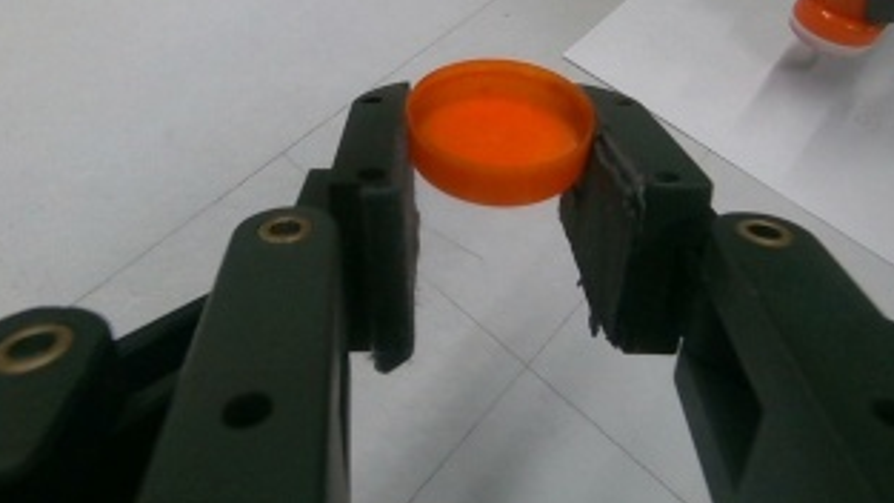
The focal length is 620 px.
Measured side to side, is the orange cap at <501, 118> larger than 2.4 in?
No.

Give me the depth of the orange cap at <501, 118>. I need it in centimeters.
About 10.5 cm.

